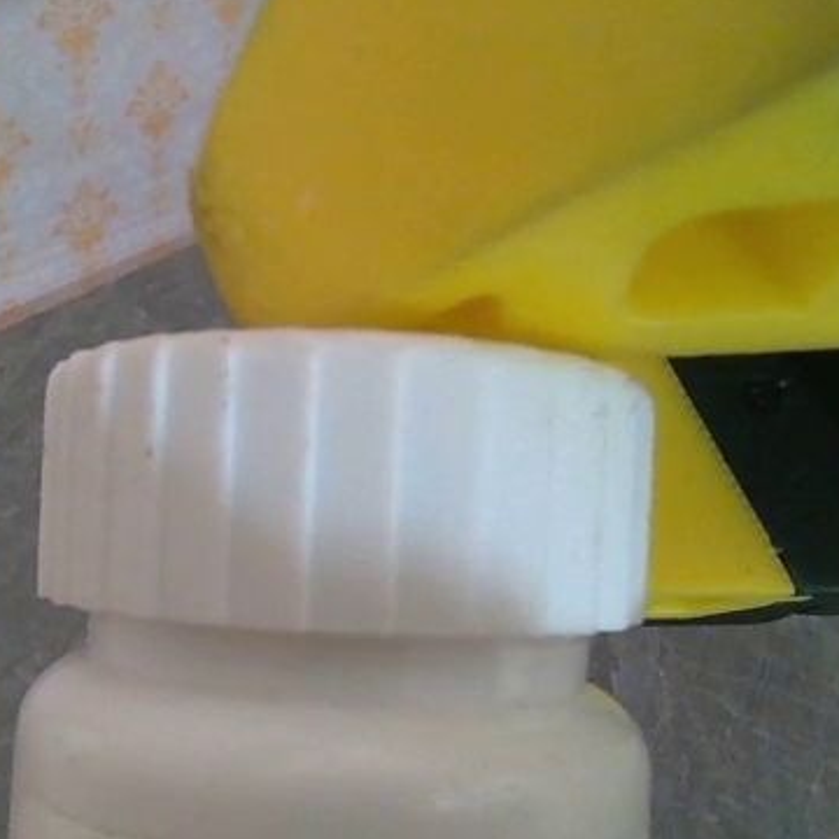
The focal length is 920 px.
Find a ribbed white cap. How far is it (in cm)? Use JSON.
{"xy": [276, 476], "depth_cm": 5.2}
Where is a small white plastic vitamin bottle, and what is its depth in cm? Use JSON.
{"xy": [329, 812], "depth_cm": 5.0}
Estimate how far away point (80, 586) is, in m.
0.060
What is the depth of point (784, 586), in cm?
12.0
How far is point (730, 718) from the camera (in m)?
0.417
